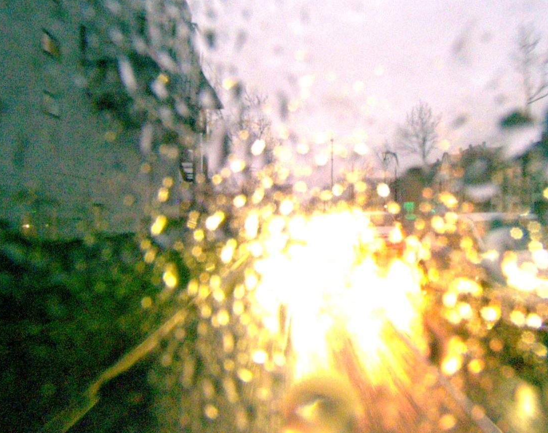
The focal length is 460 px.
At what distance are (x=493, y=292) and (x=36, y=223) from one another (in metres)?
20.5

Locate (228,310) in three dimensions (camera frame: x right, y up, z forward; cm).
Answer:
(-79, -168, 810)

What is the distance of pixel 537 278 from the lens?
5711mm

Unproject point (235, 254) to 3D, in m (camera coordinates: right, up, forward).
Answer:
(-1.37, -1.41, 16.72)

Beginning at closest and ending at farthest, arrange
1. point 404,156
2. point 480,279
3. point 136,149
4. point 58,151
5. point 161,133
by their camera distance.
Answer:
point 480,279 < point 58,151 < point 404,156 < point 136,149 < point 161,133

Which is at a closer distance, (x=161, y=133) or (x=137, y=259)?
(x=137, y=259)

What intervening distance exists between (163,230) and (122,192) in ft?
19.9

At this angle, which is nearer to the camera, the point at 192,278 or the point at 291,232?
the point at 192,278

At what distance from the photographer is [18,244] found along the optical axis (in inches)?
781

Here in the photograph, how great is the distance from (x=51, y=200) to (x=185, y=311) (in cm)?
1791

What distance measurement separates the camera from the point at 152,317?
677 centimetres

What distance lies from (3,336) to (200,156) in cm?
5391

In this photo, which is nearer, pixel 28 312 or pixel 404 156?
pixel 28 312

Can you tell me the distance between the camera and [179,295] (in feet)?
27.7

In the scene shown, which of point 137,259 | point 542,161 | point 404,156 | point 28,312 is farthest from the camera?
point 542,161

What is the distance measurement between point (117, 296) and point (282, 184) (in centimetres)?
4127

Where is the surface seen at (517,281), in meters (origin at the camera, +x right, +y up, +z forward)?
(3.09, -0.82, 5.69)

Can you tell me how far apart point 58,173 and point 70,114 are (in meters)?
3.51

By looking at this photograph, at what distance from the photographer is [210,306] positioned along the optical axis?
8538mm

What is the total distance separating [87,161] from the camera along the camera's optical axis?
26592 millimetres

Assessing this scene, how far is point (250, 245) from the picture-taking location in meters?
21.3

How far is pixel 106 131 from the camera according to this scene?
29.1 m

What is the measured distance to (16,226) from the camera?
1974cm
